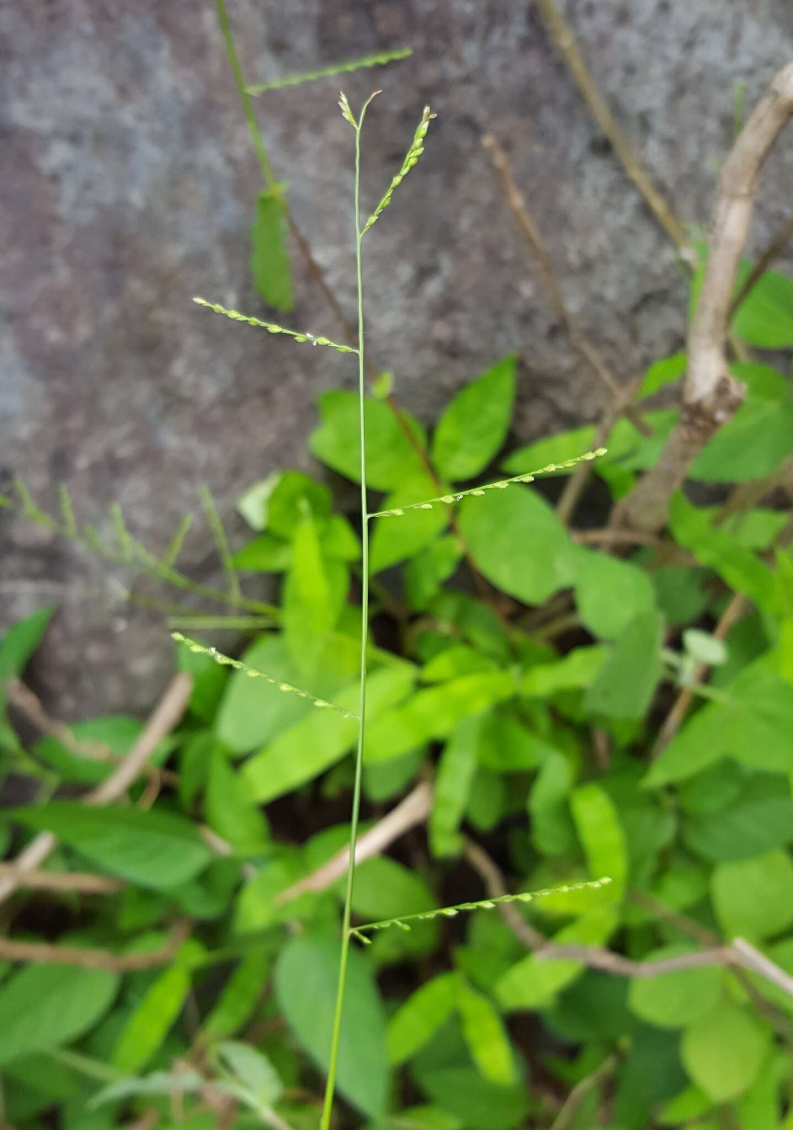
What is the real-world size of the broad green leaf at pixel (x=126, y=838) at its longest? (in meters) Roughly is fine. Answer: 0.05 metres
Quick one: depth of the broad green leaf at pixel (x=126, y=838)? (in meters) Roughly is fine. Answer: 0.27 metres
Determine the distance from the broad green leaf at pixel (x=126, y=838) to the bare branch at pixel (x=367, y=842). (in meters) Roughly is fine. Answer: 0.06 metres
